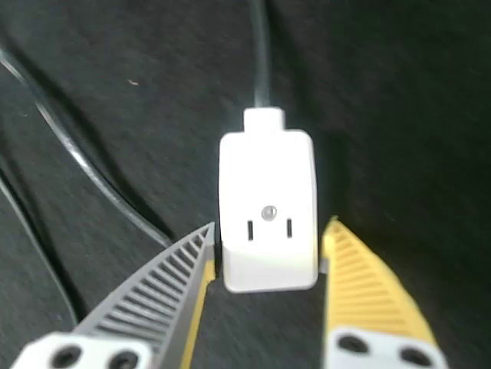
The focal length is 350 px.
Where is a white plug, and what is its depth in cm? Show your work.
Position in the image: (266, 181)
Edges: (263, 107), (272, 290)
Size in the image = √((272 - 263)² + (290 - 107)²) = 183 px
Physical size ≈ 5.8 cm
Depth = focal length × physical size / size in the image = 350 × 5.8 / 183 = 11.1 cm
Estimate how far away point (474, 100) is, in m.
0.11
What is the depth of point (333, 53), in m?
0.12
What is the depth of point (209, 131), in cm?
13.6
